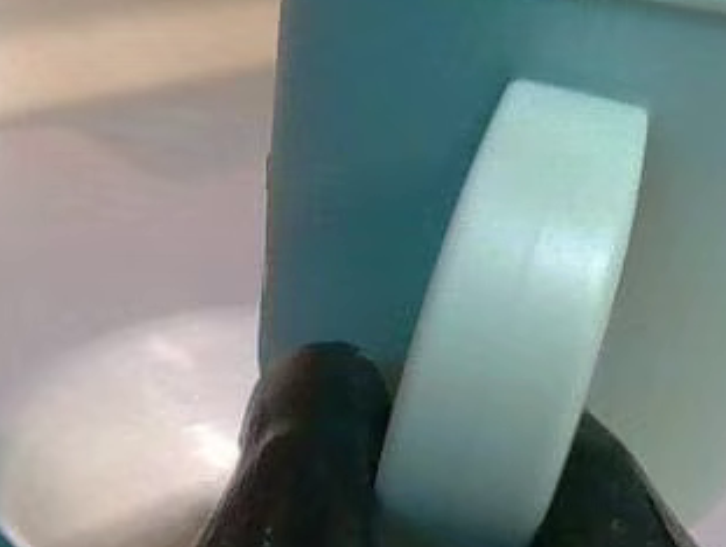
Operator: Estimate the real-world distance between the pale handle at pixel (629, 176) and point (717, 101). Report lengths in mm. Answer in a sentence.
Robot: The real-world distance between the pale handle at pixel (629, 176) and point (717, 101) is approximately 15 millimetres.
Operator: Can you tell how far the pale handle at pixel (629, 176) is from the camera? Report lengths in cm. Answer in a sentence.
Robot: The pale handle at pixel (629, 176) lies at roughly 8 centimetres from the camera.
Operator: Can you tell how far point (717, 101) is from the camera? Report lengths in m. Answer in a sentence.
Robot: The camera is separated from point (717, 101) by 0.08 metres.
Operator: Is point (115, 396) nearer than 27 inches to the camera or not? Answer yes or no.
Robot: Yes
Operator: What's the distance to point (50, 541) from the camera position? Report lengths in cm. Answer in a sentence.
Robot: The camera sees point (50, 541) at a depth of 28 centimetres.
